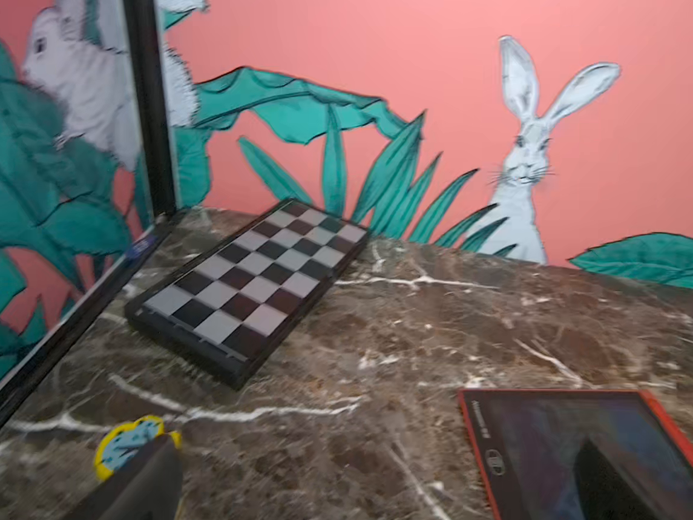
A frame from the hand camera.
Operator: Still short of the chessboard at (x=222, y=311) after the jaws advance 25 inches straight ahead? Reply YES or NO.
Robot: NO
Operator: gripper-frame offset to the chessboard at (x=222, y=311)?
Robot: 6.1 inches left, 6.6 inches down, 10.4 inches forward
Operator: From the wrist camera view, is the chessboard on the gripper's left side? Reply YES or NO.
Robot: YES
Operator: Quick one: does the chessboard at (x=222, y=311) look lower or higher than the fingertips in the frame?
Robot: higher
